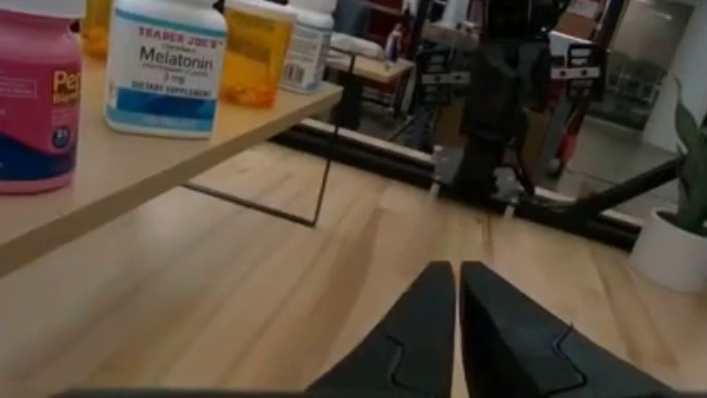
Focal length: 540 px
the point at (517, 199) z distance from camera (centimetres): 73.1
the point at (77, 321) z distance from camera (centimetres): 35.6
the point at (181, 181) z distance from camera (centimetres): 25.6
the point at (32, 37) z distance from camera (centimetres): 18.1
the point at (401, 15) z distance from camera (centimetres): 262.3
the point at (430, 96) z distance from camera (centimetres): 54.3
true distance the point at (32, 37) to the point at (430, 96) (centimetres): 40.7
